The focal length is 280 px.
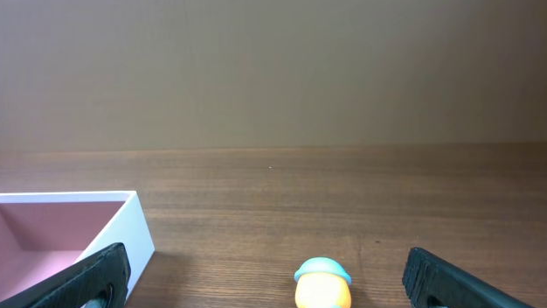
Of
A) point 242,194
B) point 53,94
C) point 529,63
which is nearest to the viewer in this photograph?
point 242,194

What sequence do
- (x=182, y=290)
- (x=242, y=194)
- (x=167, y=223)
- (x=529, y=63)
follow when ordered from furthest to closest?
(x=529, y=63)
(x=242, y=194)
(x=167, y=223)
(x=182, y=290)

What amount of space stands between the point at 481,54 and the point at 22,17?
2.942 ft

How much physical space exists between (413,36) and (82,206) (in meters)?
0.59

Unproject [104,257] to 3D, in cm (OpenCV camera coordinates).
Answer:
(-4.9, 3.0, 8.1)

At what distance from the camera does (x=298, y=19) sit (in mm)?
526

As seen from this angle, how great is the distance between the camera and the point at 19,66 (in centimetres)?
60.6

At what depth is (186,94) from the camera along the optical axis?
0.61 meters

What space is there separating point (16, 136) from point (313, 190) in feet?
2.42

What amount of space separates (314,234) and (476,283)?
0.32m

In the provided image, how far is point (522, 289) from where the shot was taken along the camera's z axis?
0.29 metres

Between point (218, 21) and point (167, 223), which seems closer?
point (167, 223)

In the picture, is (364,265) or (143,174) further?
(143,174)

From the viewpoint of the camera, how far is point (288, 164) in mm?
568

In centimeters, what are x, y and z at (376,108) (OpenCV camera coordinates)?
(21.3, -9.3, 58.9)

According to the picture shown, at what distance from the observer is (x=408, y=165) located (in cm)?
53.4

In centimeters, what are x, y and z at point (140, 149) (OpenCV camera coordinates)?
(-31.9, -1.1, 67.5)

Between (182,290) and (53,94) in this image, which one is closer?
(182,290)

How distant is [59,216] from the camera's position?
1.106ft

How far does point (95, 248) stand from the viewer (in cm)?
25.2

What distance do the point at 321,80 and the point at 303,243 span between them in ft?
1.12

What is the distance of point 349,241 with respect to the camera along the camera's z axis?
36.4cm

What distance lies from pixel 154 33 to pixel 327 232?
1.617 ft
